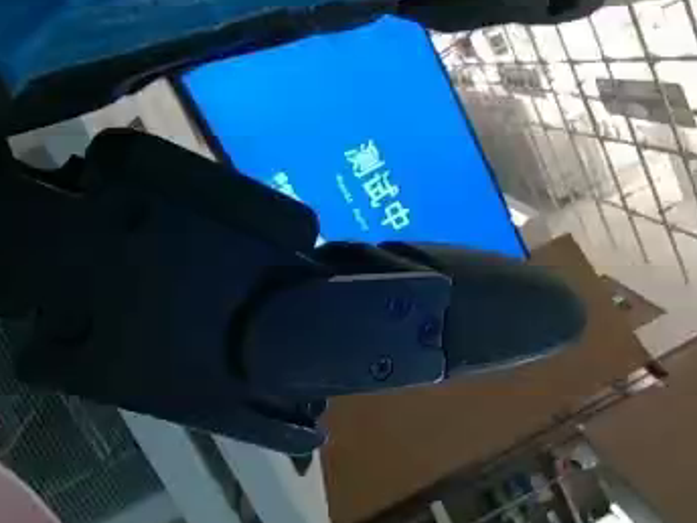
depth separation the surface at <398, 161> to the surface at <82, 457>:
0.278 meters
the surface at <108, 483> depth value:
1.362 meters
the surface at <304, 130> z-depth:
1.049 meters
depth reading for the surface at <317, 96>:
1.037 meters
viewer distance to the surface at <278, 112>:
1.035 meters
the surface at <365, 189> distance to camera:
1.092 meters
